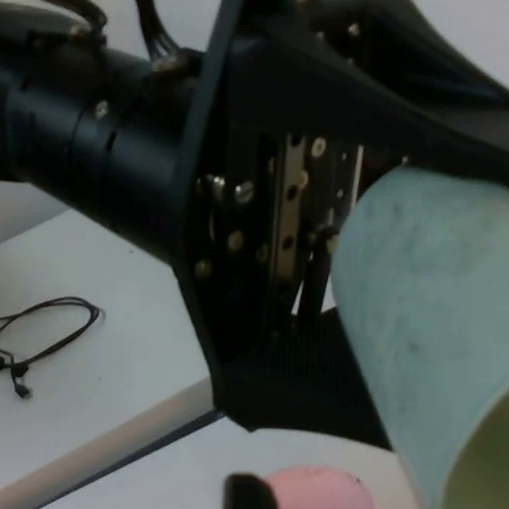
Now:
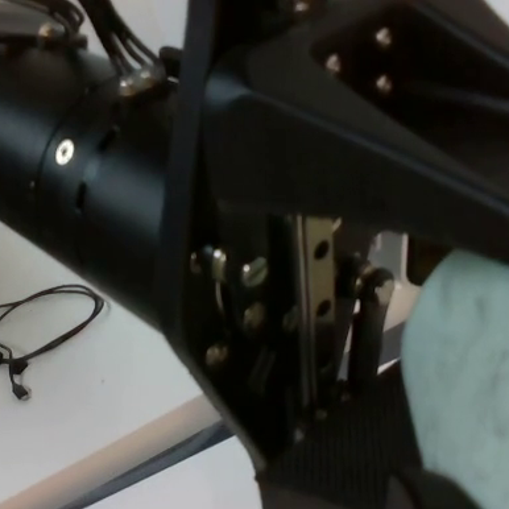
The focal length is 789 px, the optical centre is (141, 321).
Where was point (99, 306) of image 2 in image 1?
[95, 315]
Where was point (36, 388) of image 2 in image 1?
[36, 388]
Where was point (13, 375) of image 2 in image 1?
[15, 377]
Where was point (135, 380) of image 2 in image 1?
[129, 377]
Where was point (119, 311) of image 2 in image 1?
[113, 319]
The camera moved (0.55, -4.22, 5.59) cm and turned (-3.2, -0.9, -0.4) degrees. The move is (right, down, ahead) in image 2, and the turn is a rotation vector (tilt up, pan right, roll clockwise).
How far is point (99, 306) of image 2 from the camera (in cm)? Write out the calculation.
In image 1: (95, 315)
Lens distortion: small
Corrected for the turn = (95, 315) rotated by (3.2, 0.9, 0.4) degrees = (108, 271)
Parallax in y = 271 − 306 = -35 px
Pixels from centre = 271 − 321 = -50 px
Depth = (focal length × move down − pixels from centre × move ahead) / parallax = (789 × (-4.22) − (-50) × 5.59) / (-35) = (-3329.58 − (-279.5)) / (-35) = -3050.08 / (-35) = 87.1 cm
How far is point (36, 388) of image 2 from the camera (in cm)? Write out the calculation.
In image 1: (36, 388)
Lens distortion: small
Corrected for the turn = (36, 388) rotated by (3.2, 0.9, 0.4) degrees = (49, 343)
Parallax in y = 343 − 388 = -45 px
Pixels from centre = 343 − 321 = 22 px
Depth = (focal length × move down − pixels from centre × move ahead) / parallax = (789 × (-4.22) − 22 × 5.59) / (-45) = (-3329.58 − 122.98) / (-45) = -3452.56 / (-45) = 76.7 cm
